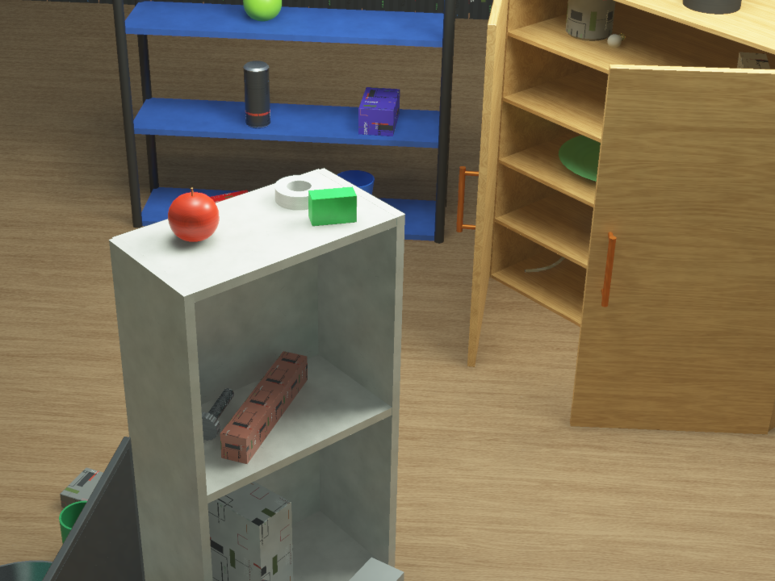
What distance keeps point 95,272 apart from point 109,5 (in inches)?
66.61

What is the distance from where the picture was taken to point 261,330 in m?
1.820

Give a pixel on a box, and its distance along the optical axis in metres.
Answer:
(263,407), 1.730 metres

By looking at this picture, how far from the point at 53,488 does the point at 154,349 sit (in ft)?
2.101

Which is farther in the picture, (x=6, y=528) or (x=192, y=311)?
(x=6, y=528)

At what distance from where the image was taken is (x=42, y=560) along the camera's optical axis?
1.976m

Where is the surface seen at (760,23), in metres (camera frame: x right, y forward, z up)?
(0.603, 2.126, 0.431)

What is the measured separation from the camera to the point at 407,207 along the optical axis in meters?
2.962

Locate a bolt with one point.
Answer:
(215, 414)

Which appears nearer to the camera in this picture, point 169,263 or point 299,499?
point 169,263

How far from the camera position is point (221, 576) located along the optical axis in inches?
74.71

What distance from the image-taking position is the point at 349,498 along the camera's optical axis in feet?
6.493

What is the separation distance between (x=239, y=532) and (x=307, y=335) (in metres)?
0.292

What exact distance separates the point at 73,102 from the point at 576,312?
5.179 feet

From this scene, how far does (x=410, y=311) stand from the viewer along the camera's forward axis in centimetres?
260.4

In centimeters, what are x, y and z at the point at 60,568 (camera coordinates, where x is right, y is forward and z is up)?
(-32.9, 132.3, -27.9)

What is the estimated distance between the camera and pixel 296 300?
184.1 cm

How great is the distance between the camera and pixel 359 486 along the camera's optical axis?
6.381ft

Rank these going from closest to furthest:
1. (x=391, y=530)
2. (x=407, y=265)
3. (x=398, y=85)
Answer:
(x=391, y=530)
(x=407, y=265)
(x=398, y=85)
